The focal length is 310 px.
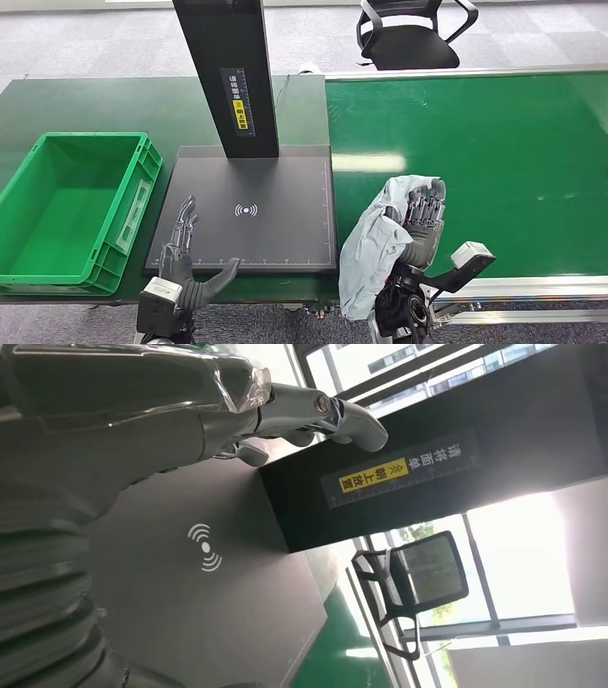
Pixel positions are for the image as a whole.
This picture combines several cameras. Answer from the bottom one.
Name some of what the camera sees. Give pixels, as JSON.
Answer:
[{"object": "plate", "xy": [216, 595]}]

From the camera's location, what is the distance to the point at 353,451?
0.37m
